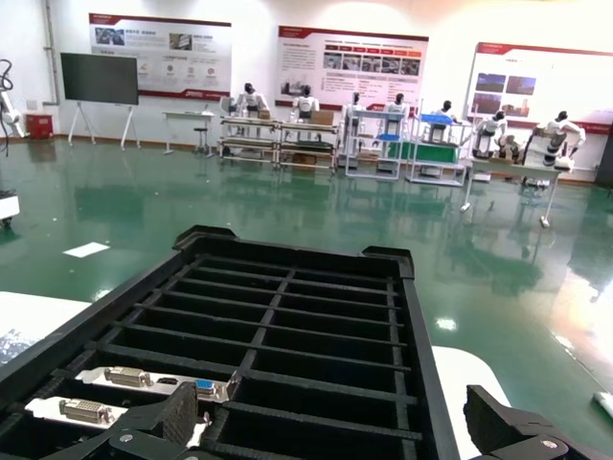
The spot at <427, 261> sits 3067 mm from the camera.
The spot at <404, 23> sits 5754 mm from the camera.
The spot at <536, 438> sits 110 mm from the camera.
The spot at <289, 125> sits 5780 mm from the camera.
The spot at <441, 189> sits 5626 mm from the camera.
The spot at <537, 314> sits 2375 mm from the camera.
